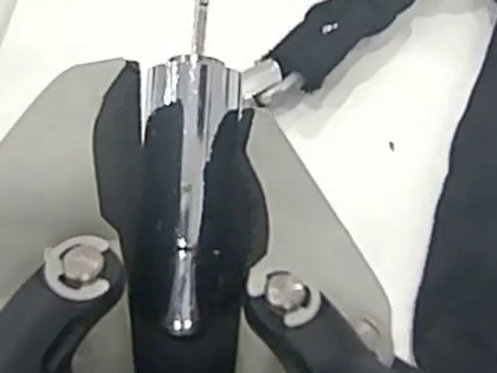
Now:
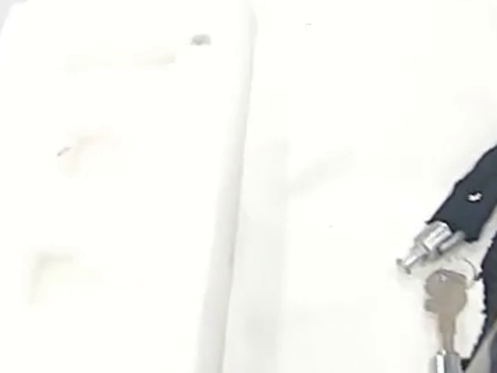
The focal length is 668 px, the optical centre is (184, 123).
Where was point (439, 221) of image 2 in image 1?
[272, 59]
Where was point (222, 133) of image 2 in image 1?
out of view
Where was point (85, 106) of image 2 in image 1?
out of view
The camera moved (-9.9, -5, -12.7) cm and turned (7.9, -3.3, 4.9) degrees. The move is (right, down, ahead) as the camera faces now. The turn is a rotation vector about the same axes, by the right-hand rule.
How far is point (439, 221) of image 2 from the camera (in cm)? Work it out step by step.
Same point in image 1: (272, 59)
Lens distortion: small
Without the rotation = (272, 59) rotated by (-7.9, 3.3, -4.9) degrees = (309, 142)
Shift in x = 309 - 439 = -130 px
Pixels from centre = 309 - 184 = 125 px
Depth = (focal length · move right - pixels from centre · move ahead) / shift = (668 · (-9.9) - 125 · (-12.7)) / (-130) = (-6613.2 - (-1587.5)) / (-130) = -5025.7 / (-130) = 38.7 cm
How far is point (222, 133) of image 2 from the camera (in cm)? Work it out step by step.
Same point in image 1: out of view, so can't triangulate
Depth ≈ 42.6 cm
